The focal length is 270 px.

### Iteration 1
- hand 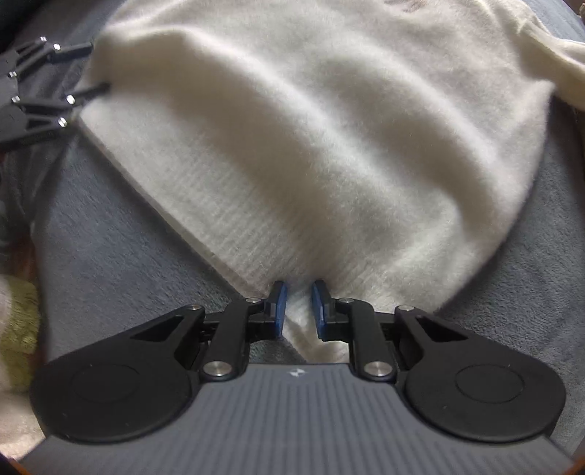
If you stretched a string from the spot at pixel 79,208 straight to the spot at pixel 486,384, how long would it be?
253 millimetres
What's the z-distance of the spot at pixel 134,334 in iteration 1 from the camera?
63 millimetres
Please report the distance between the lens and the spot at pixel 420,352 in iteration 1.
62 millimetres

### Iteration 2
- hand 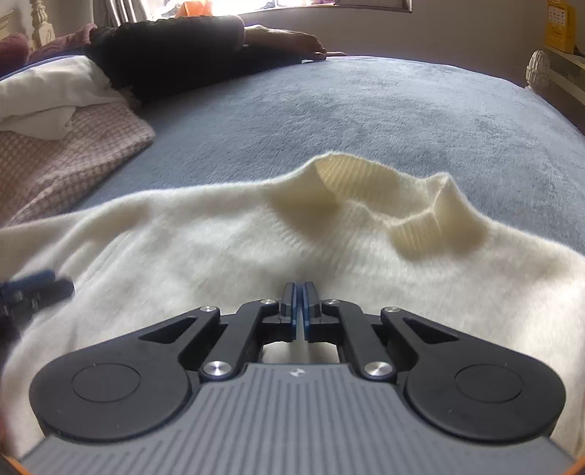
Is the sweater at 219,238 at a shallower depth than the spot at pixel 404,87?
yes
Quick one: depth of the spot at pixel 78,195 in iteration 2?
267 millimetres

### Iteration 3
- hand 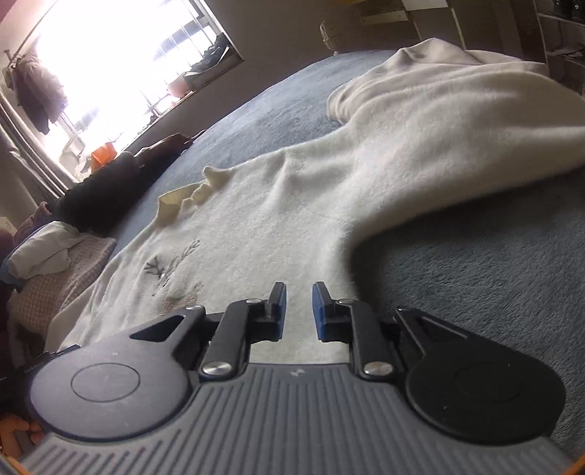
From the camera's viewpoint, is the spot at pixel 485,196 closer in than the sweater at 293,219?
yes

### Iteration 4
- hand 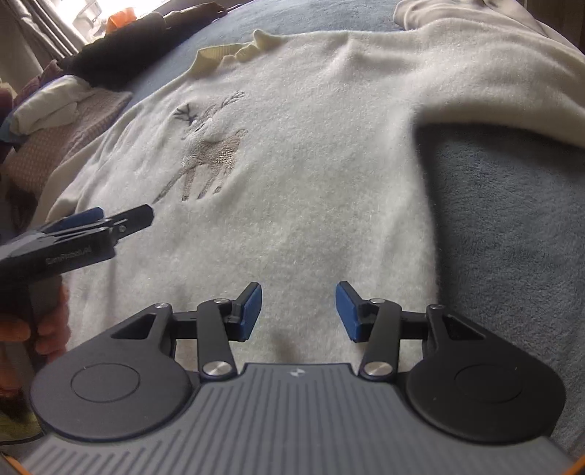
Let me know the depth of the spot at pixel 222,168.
253 millimetres

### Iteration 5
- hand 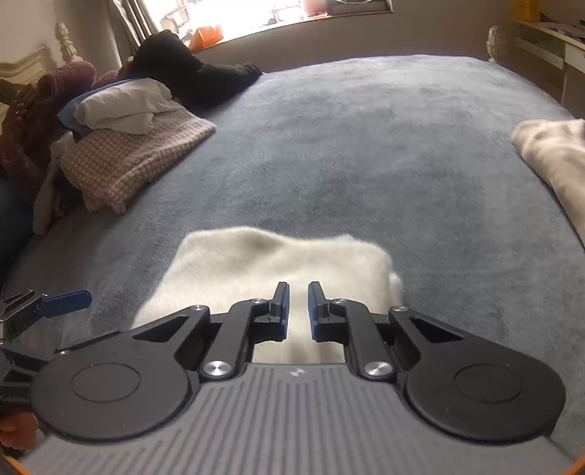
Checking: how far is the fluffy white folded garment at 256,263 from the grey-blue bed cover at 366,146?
250 millimetres

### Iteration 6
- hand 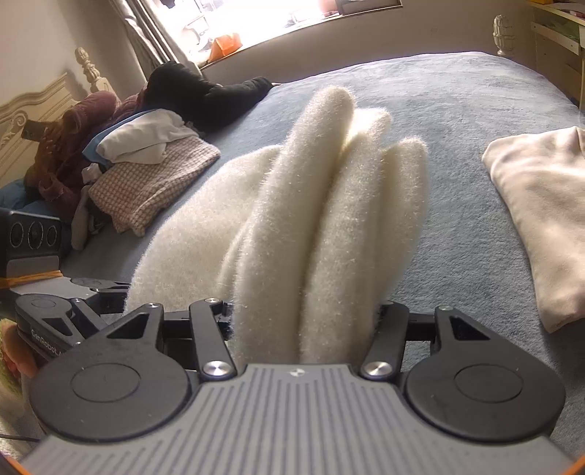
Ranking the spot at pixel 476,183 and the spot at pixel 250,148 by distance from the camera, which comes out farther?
the spot at pixel 250,148
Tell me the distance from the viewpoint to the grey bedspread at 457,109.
433 millimetres
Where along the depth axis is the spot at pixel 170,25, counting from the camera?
1494 millimetres
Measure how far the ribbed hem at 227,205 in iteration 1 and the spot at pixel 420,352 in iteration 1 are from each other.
121 millimetres
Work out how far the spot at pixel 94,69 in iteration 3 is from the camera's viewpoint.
1688 millimetres
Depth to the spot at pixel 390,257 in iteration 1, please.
143 millimetres
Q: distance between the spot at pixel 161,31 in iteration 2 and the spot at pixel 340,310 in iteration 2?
600 millimetres
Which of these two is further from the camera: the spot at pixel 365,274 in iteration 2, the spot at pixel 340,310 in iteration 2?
the spot at pixel 365,274 in iteration 2
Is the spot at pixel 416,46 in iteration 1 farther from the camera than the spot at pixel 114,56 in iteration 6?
no
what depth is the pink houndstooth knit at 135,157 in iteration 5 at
481 millimetres
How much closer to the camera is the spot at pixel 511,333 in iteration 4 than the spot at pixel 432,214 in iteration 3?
75 millimetres
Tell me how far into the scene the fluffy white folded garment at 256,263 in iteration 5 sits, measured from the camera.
235 millimetres
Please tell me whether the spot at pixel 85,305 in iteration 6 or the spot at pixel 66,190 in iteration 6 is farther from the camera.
the spot at pixel 66,190 in iteration 6
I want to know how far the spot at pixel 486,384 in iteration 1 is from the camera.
43 millimetres
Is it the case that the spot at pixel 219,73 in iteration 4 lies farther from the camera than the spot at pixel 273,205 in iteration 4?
yes
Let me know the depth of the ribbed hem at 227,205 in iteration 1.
149 millimetres
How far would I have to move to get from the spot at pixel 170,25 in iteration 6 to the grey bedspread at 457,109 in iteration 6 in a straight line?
2098 millimetres
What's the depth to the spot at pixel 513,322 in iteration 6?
182 millimetres
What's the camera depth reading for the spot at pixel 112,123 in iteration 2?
350 millimetres
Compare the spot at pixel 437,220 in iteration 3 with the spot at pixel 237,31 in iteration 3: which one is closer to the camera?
the spot at pixel 437,220 in iteration 3
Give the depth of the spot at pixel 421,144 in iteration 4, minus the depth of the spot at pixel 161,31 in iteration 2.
-204 millimetres
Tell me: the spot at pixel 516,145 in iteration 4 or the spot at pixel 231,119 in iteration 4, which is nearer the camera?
the spot at pixel 516,145 in iteration 4
